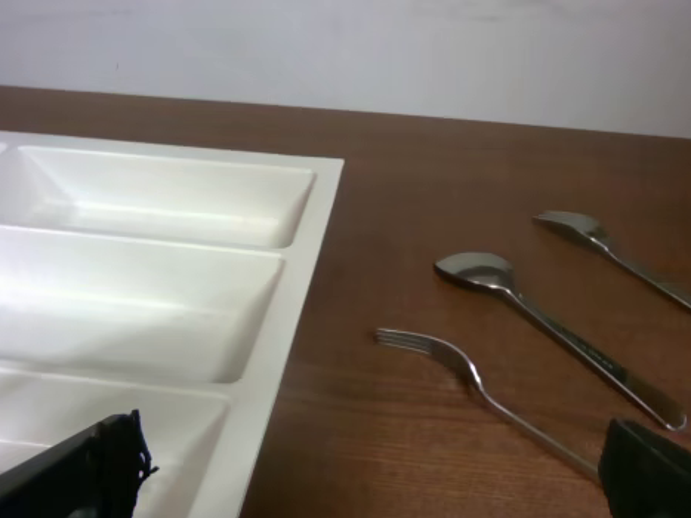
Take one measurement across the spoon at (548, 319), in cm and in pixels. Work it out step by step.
Physical size ≈ 17.7 cm
Edge pixels: (453, 255), (682, 409)
Size in pixels = sqrt((682 - 453)^2 + (409 - 255)^2) = 276 px
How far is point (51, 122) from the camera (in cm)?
53.7
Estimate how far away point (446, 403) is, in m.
0.277
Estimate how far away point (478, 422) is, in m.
0.268
